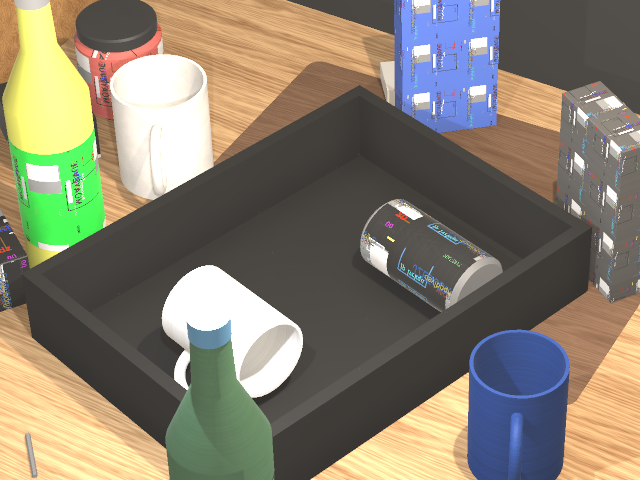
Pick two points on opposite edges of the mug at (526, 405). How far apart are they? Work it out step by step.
True span ≈ 7.7 cm
Opposite edges: (468, 404), (566, 406)
Span in the image = √((566 - 468)² + (406 - 404)²) = 98 px
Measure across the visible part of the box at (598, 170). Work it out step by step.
True span ≈ 18.9 cm
Opposite edges: (598, 81), (598, 289)
Span in the image = 289 - 81 = 208 px
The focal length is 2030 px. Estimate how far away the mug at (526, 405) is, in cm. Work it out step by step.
Depth = focal length · true span / span in the image = 2030 · 7.7 / 98 = 159.5 cm
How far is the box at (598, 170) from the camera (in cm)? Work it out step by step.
Depth = focal length · true span / span in the image = 2030 · 18.9 / 208 = 184.5 cm
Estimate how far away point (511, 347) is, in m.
1.65
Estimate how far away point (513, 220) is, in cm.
184.7
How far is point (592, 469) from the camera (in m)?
1.66
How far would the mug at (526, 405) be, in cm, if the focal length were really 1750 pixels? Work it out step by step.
Depth = focal length · true span / span in the image = 1750 · 7.7 / 98 = 137.5 cm
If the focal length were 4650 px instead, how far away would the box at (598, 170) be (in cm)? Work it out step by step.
Depth = focal length · true span / span in the image = 4650 · 18.9 / 208 = 422.5 cm
